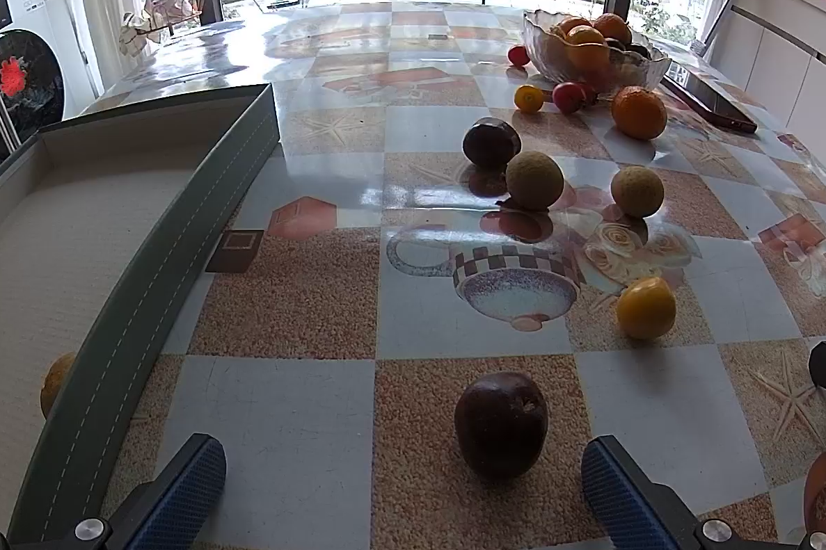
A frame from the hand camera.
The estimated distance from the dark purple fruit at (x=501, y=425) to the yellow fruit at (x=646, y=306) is 7.1 cm.
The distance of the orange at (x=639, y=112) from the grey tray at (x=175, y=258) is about 26.9 cm.
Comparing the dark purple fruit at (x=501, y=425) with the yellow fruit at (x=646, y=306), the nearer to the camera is the dark purple fruit.
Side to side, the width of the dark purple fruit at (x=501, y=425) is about 2.4 cm.
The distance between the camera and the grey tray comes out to 13.7 cm.
